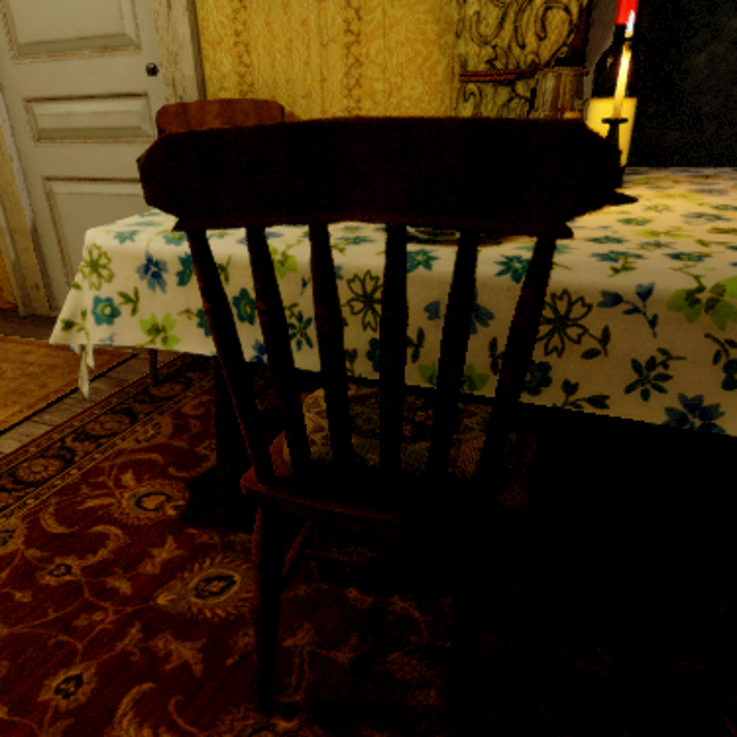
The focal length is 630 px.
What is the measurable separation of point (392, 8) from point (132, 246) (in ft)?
4.98

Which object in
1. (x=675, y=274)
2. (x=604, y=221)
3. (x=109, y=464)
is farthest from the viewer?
(x=109, y=464)

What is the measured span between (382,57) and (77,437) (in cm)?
182

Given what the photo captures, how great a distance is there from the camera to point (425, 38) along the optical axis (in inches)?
93.7

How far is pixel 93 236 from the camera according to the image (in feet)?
4.79

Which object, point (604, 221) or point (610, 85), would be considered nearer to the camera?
point (604, 221)

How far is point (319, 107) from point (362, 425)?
1877mm

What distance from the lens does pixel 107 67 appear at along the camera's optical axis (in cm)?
298

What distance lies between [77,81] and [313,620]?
9.30 ft

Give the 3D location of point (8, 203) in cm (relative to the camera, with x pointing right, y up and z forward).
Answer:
(-201, 91, 347)

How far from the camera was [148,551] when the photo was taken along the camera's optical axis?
170cm

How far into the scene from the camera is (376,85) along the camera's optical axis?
2501mm

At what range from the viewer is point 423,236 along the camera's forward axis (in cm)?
130

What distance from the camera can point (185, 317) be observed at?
4.61 ft

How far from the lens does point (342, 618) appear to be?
1476 millimetres

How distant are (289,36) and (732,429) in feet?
7.31

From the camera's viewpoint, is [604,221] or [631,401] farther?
[604,221]

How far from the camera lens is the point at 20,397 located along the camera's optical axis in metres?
2.63

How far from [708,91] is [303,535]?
192 cm

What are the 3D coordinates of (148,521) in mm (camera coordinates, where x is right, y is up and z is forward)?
(-672, -469, 1829)

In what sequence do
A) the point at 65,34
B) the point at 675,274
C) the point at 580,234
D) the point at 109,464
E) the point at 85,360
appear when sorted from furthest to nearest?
the point at 65,34
the point at 109,464
the point at 85,360
the point at 580,234
the point at 675,274

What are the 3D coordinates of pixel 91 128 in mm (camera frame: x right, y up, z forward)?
(-1376, 1166, 3139)
